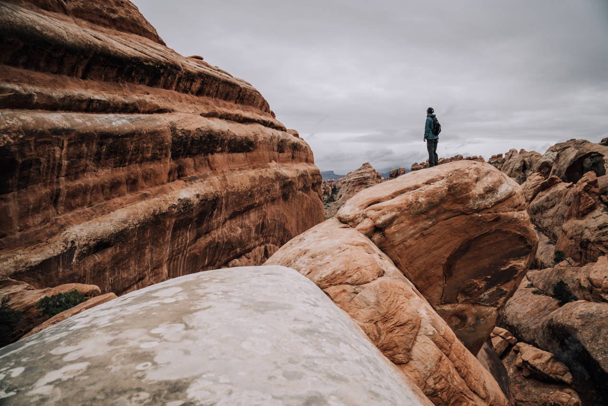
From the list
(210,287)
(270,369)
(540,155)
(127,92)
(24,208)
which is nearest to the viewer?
(270,369)

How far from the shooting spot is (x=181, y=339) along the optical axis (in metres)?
2.86

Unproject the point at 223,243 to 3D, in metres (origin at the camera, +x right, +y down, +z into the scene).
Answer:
(-5.05, 2.56, 18.33)

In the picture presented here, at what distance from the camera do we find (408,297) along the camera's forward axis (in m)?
6.99

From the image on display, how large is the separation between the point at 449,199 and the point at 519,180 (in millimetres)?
73154

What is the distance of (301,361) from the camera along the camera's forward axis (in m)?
2.88

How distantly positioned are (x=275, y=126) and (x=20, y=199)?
19.0 metres

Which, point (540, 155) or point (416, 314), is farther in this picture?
point (540, 155)

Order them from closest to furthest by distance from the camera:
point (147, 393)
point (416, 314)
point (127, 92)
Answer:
point (147, 393) < point (416, 314) < point (127, 92)

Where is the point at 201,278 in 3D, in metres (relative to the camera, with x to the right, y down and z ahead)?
(-1.69, 1.24, 4.77)

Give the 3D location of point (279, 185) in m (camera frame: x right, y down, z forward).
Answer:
(-1.99, -1.41, 23.62)

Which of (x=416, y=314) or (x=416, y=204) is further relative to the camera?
(x=416, y=204)

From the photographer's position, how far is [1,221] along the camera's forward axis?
382 inches

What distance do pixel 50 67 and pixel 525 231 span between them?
20.1 m

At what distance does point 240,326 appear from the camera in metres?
3.28

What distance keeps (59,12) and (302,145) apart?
2042 centimetres

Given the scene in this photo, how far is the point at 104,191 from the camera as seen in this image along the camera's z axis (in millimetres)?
12586

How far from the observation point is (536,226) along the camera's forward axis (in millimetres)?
41812

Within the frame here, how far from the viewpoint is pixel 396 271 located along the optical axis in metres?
8.27

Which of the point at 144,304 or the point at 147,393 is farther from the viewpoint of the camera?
the point at 144,304

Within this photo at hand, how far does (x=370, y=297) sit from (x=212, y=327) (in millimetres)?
4433

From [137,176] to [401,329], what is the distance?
43.3 ft

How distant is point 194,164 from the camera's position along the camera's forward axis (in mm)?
16750
